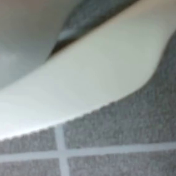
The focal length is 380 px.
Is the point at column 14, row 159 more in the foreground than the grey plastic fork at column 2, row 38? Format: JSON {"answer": false}
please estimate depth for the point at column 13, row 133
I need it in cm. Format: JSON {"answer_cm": 11.3}
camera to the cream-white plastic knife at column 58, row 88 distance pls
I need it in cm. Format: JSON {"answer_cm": 10.8}
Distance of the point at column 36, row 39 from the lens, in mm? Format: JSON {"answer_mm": 100}
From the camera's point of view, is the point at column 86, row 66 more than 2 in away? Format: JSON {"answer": true}
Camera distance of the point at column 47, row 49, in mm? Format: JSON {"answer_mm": 103}
